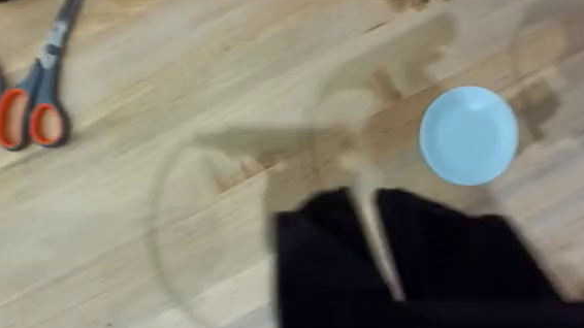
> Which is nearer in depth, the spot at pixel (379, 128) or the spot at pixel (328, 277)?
Closer: the spot at pixel (328, 277)
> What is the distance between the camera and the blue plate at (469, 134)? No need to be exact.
It's 18 in away.
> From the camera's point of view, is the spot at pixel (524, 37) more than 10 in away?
Yes.
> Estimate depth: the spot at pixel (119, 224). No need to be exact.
I'd estimate 16 in.
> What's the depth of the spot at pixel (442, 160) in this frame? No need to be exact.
That's 17 in.
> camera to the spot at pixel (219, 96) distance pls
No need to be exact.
The depth is 17 in.
